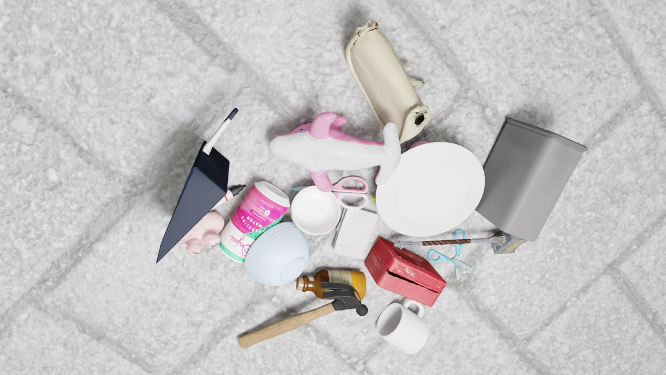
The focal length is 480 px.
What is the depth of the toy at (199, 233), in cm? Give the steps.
Edge pixels: (188, 253), (223, 218)
Real size parallel to the image plane ≈ 10.3 cm
Size in the image = √((223 − 188)² + (253 − 218)²) = 49 px
Distance = focal length × real size / size in the image = 480 × 10.3 / 49 = 100.9 cm
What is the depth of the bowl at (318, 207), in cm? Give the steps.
Edge pixels: (290, 211), (341, 211)
Real size parallel to the image plane ≈ 10.9 cm
Size in the image = 341 − 290 = 51 px
Distance = focal length × real size / size in the image = 480 × 10.9 / 51 = 102.6 cm
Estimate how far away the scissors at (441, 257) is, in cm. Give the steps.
Edge pixels: (429, 260), (465, 233)
Real size parallel to the image plane ≈ 11.2 cm
Size in the image = √((465 − 429)² + (260 − 233)²) = 45 px
Distance = focal length × real size / size in the image = 480 × 11.2 / 45 = 119.5 cm
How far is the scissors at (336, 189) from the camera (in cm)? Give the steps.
Edge pixels: (292, 189), (368, 189)
Real size parallel to the image plane ≈ 16.9 cm
Size in the image = 368 − 292 = 76 px
Distance = focal length × real size / size in the image = 480 × 16.9 / 76 = 106.7 cm
